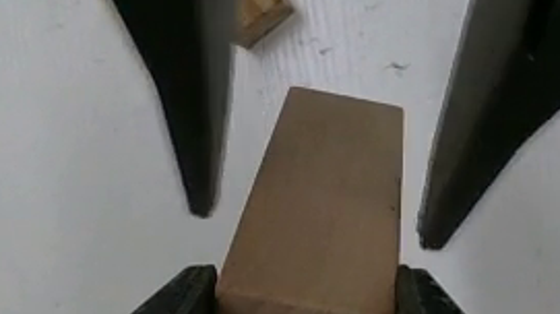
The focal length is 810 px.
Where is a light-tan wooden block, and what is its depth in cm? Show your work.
Pixel: (308, 277)
Edge pixels: (243, 217), (397, 247)
Span in the image = sqrt((397 - 243)^2 + (247 - 217)^2) = 157 px
Physical span ≈ 2.9 cm
Depth = focal length * physical span / span in the image = 810 * 2.9 / 157 = 15.0 cm
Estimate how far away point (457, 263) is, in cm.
36.5
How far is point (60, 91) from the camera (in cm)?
38.7
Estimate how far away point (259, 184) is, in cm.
16.3
